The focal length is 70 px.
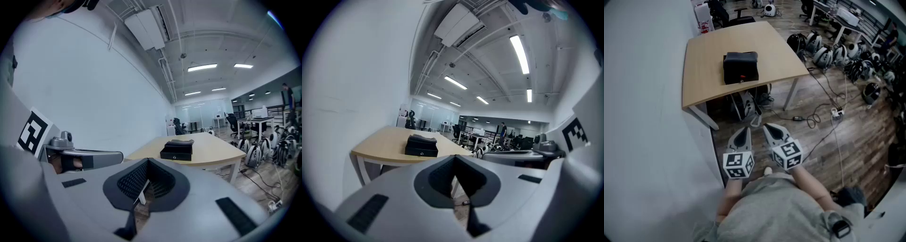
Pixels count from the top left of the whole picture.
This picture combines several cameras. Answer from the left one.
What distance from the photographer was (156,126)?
1737mm

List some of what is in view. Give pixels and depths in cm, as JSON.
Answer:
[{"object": "box", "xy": [177, 151], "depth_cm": 57.2}]

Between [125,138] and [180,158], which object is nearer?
[180,158]

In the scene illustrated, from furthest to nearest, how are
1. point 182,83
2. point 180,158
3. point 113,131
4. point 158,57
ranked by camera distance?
point 182,83, point 158,57, point 113,131, point 180,158

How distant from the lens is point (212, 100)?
4129mm

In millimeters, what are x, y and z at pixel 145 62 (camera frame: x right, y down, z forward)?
(-162, -1741, 1732)

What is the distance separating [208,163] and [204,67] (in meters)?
3.057

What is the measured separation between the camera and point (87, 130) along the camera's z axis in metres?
0.416

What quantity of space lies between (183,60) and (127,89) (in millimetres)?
3117

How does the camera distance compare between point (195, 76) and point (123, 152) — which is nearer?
point (123, 152)

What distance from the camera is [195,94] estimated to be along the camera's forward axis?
4.669 metres

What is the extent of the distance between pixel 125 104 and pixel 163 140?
0.808 meters

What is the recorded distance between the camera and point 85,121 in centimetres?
41.0

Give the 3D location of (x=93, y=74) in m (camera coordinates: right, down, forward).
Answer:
(-0.515, -0.431, 0.470)

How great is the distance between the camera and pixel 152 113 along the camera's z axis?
5.277ft

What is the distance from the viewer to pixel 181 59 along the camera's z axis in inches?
89.81

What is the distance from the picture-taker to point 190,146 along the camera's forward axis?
50.3 centimetres

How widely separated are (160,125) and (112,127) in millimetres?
1525
